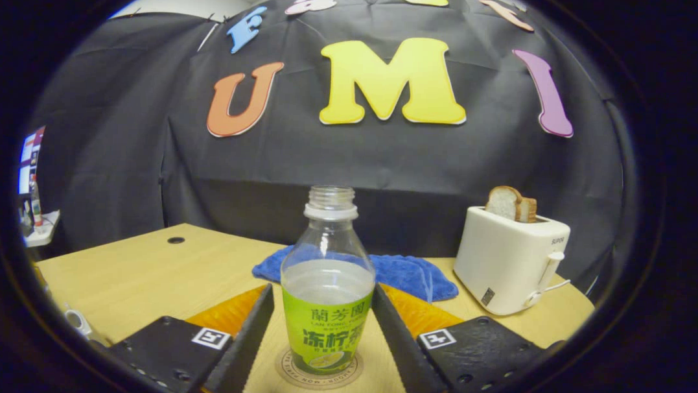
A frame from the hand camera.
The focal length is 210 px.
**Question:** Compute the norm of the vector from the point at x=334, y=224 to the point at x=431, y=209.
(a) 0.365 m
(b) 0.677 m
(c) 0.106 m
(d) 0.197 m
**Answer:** a

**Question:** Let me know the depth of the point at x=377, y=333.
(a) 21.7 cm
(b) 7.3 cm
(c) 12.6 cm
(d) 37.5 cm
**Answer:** a

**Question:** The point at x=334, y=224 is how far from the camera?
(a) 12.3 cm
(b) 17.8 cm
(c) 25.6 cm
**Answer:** a

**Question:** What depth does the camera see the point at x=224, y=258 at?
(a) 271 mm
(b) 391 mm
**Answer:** b

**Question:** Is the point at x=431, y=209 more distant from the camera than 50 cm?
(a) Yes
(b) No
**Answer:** b

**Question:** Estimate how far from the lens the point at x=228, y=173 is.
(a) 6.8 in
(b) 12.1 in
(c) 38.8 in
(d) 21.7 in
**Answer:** d

